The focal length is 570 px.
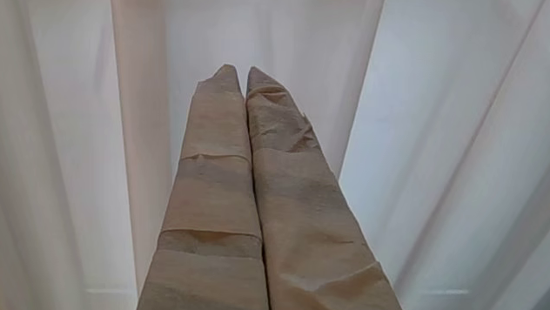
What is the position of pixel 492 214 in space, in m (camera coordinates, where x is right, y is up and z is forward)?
(0.307, -0.084, 0.872)

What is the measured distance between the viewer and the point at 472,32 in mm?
652

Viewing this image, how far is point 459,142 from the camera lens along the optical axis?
30.22 inches

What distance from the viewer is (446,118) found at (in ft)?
2.418

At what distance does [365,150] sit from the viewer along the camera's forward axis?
0.762 m

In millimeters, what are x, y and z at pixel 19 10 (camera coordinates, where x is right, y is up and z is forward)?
(-258, 146, 535)

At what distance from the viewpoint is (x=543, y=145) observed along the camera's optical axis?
77.6 cm

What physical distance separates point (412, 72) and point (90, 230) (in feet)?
1.548

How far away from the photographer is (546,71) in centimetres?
69.7

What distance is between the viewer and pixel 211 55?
1.999 feet

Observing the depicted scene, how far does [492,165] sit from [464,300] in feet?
1.048

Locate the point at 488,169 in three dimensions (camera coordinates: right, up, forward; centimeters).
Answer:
(28.1, -1.7, 80.7)

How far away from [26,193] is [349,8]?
458 mm

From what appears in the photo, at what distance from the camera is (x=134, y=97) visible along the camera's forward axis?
619 mm

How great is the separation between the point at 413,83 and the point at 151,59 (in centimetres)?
30.9

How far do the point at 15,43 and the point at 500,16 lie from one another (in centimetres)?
52.0

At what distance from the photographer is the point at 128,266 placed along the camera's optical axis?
33.34 inches
